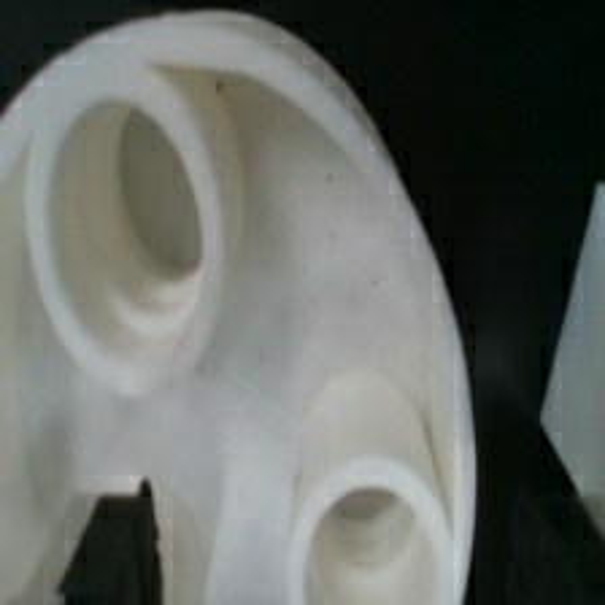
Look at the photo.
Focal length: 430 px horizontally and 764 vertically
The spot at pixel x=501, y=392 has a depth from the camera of 0.107 m.
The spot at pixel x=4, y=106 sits 0.095 m from the camera.
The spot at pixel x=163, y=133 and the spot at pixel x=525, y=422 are 0.095 m apart.
